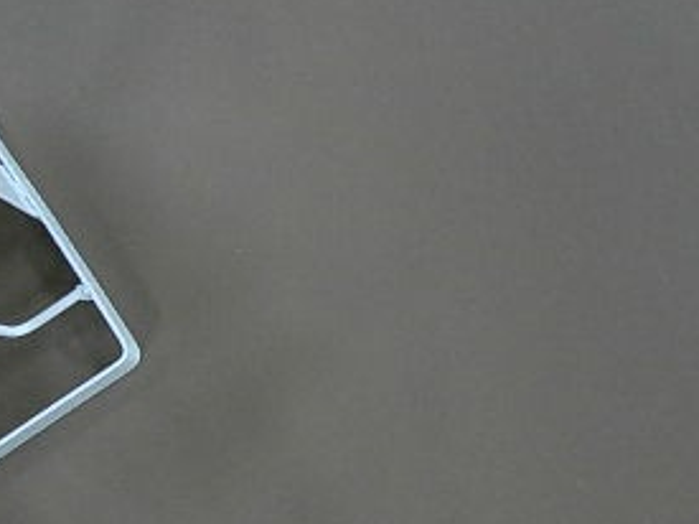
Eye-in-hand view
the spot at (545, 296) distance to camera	0.375 m
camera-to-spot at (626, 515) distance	0.361 m
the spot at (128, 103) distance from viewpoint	0.399 m
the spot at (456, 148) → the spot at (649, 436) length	0.111 m
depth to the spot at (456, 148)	0.386 m
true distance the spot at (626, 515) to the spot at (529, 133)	0.126 m
